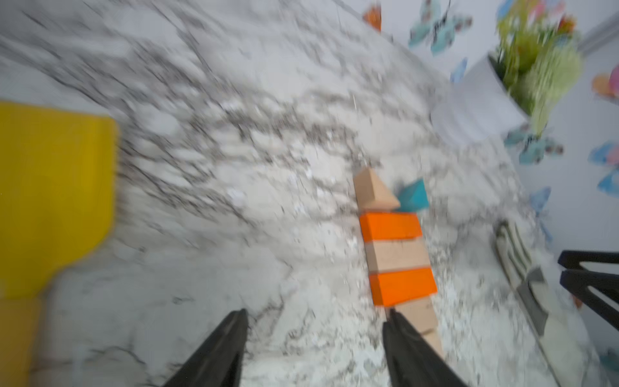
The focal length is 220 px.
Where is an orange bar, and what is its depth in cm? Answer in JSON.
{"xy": [383, 226], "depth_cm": 23.7}
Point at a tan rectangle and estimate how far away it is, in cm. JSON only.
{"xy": [392, 255], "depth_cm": 22.8}
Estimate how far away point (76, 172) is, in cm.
12.8
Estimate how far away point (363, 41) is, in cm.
40.3
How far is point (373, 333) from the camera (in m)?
0.202
